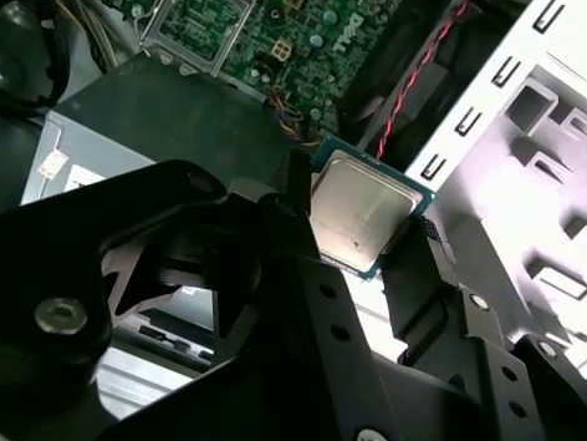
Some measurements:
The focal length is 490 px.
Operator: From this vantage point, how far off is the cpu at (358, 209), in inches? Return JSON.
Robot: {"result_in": 5.8}
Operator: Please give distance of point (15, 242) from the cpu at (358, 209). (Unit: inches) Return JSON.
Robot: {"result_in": 3.7}
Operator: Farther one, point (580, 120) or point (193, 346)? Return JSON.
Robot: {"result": "point (580, 120)"}
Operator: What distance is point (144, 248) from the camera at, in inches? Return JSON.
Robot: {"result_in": 4.0}
